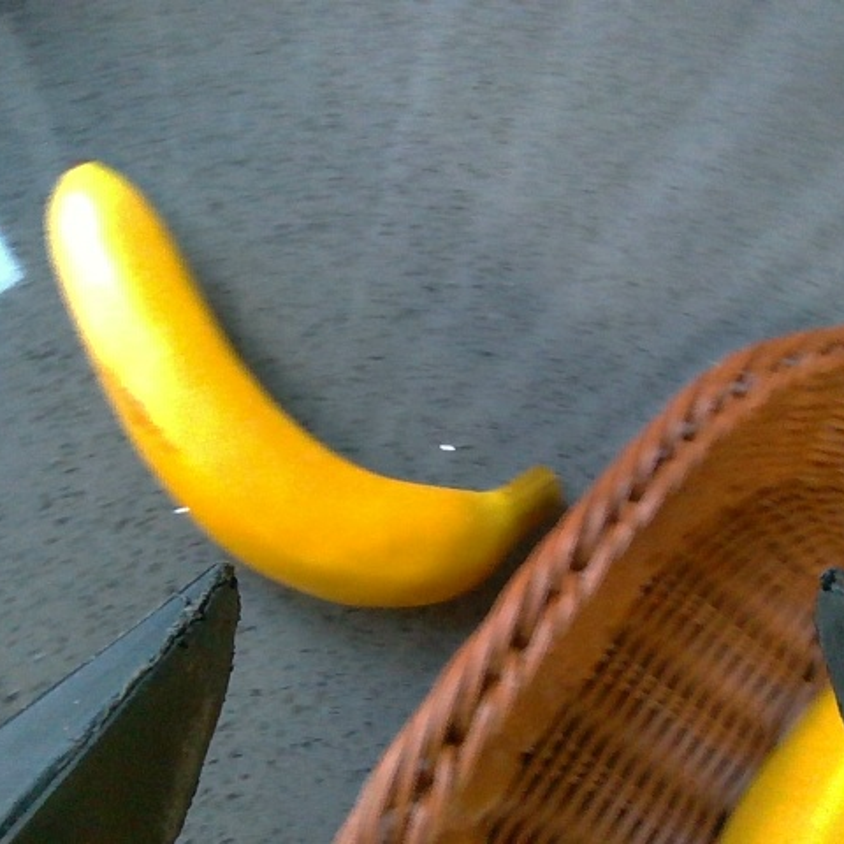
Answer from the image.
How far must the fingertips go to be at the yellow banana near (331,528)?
0.097 m
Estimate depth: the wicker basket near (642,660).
0.219 m
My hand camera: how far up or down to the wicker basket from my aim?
0.103 m down
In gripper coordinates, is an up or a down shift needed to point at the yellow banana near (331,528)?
down
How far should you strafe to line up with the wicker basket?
0.046 m to the right
